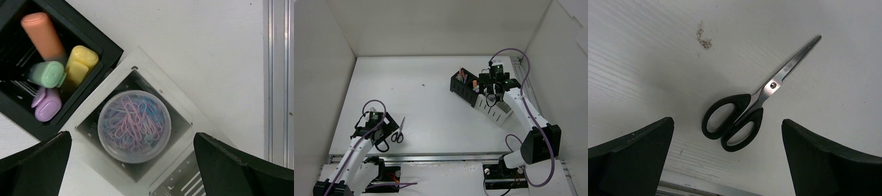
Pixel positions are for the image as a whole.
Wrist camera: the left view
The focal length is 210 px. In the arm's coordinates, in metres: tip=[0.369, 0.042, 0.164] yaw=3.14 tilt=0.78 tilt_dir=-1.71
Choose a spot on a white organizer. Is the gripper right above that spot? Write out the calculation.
White organizer: pixel (175, 190)
Going straight down, the gripper lands at: (127, 128)
Error right in the image ≈ 0.077 m
Error up in the image ≈ -0.109 m
Image right, in the arm's axes = (cos(yaw), sin(yaw)) = (cos(3.14), sin(3.14)) = (-1.000, 0.002)
Image up, in the arm's axes = (-sin(yaw), cos(yaw)) = (-0.002, -1.000)
Move = error right × image right + error up × image up = 0.077 × (-1.000, 0.002) + (-0.109) × (-0.002, -1.000) = (-0.077, 0.109) m
Goal = tip + move = (0.369, 0.042) + (-0.077, 0.109) = (0.292, 0.151) m
Distance to move = √((-0.077)² + 0.109²) = 0.133 m
Lined up (within 0.02 m)? 0.133 ≥ 0.02, so no
